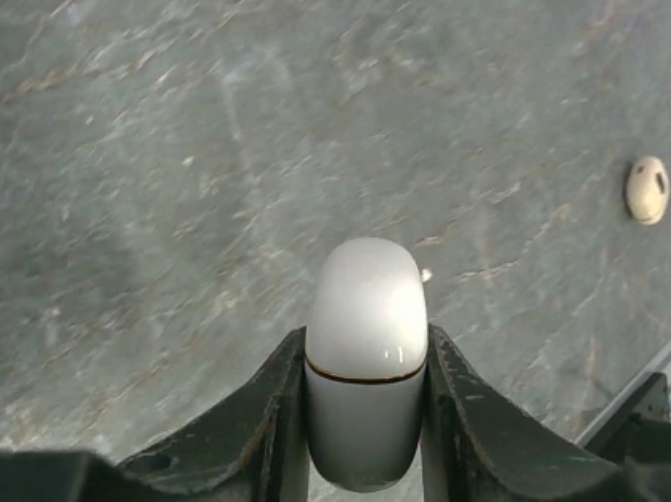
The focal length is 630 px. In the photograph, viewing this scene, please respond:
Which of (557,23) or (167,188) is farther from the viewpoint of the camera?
(557,23)

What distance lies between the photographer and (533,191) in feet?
1.261

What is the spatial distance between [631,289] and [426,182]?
0.288 metres

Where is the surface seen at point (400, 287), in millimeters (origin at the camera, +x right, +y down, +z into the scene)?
(13, 7, 124)

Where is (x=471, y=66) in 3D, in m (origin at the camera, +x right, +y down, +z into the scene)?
(0.073, -0.099, 0.335)

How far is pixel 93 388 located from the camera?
18.8 cm

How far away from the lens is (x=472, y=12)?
338 mm

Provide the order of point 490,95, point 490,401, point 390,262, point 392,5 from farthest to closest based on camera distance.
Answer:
point 490,95 → point 392,5 → point 390,262 → point 490,401

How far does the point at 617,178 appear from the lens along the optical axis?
48.2 cm

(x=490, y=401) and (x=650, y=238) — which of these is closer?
(x=490, y=401)

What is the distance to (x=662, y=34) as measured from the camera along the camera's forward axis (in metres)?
0.571

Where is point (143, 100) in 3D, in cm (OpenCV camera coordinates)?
(-6.0, -4.7, 20.2)

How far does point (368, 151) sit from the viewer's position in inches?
10.86

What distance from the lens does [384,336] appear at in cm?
11.5

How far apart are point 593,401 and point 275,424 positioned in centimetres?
40.9

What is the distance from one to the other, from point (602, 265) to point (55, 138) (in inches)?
15.51

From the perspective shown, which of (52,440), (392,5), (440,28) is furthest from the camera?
(440,28)

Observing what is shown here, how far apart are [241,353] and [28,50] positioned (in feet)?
0.378

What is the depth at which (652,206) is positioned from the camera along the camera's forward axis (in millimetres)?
482

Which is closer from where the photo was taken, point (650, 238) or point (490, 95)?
point (490, 95)

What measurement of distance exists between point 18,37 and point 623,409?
1.529 ft

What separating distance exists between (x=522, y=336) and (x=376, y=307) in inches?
10.86

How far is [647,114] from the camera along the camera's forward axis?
0.538m
